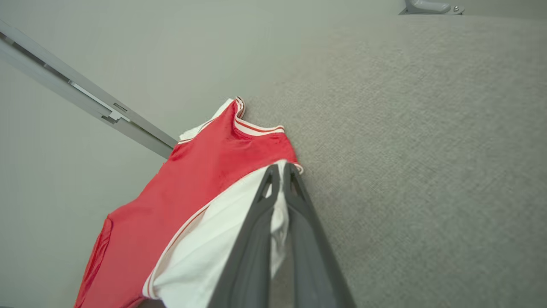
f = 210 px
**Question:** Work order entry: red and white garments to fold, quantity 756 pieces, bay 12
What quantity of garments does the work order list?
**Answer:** The work order lists 756 pieces.

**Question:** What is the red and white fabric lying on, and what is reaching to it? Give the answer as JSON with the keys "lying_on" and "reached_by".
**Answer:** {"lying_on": "grey textured surface", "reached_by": "dark gripper fingers"}

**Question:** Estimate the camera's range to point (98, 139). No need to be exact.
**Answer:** 626 millimetres

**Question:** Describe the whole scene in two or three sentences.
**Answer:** A red and white cloth item with striped trim lies partly on a grey textured surface, with the dark fingers of a gripper reaching to it from the bottom of the view. A plain pale grey area fills the upper left, crossed by a long metal strip. A small part of a grey object shows at the top edge on the right.

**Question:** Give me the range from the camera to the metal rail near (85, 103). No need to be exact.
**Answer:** 569 millimetres

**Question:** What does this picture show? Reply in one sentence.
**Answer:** A dark two-fingered gripper is at a red and white piece of fabric that lies on a grey textured surface.

